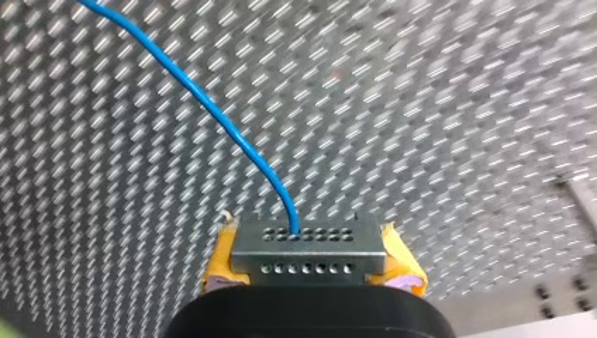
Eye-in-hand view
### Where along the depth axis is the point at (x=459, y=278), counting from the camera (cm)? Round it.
37 centimetres.

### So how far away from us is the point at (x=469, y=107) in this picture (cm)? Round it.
27 centimetres.

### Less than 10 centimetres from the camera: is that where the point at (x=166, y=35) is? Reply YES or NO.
NO.

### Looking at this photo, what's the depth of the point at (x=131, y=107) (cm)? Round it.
29 centimetres.

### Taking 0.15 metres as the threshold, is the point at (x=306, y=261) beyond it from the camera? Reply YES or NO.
NO.

